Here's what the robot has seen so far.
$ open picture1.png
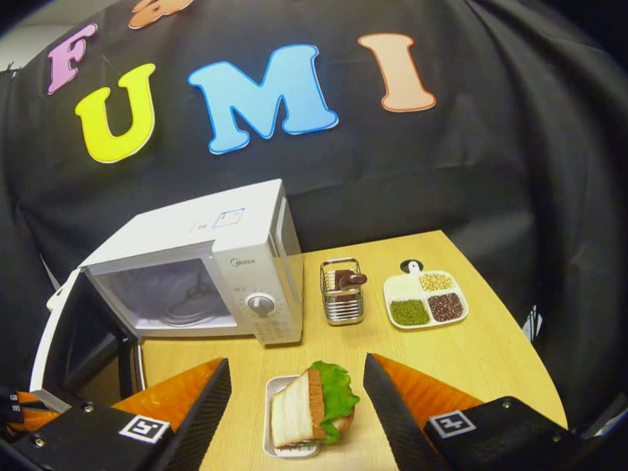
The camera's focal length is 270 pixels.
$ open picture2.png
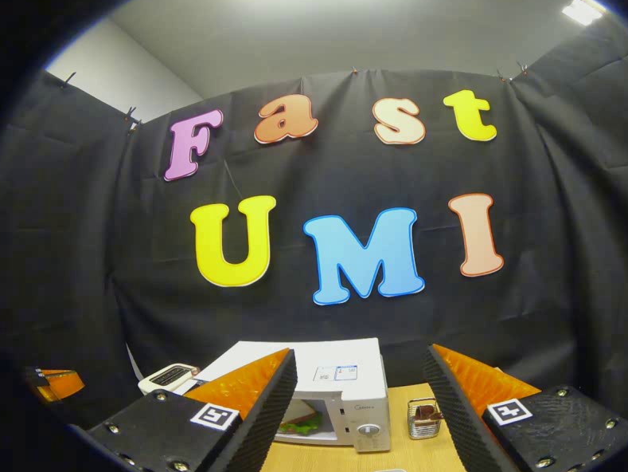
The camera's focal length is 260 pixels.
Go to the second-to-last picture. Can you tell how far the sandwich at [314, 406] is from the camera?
Roughly 9.2 inches.
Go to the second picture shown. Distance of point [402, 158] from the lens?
That's 30.0 inches.
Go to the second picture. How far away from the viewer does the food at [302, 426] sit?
Close to 18.1 inches.
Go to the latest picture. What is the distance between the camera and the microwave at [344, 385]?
Maybe 15.6 inches.
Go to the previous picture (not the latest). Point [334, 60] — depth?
It's 21.4 inches away.
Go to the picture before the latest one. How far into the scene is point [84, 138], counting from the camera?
It's about 20.8 inches away.
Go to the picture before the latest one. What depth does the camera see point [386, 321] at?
18.8 inches.
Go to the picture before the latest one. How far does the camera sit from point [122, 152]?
Looks like 22.9 inches.
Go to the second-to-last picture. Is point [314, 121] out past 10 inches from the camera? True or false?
True.
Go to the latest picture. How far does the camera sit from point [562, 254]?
Close to 22.7 inches.
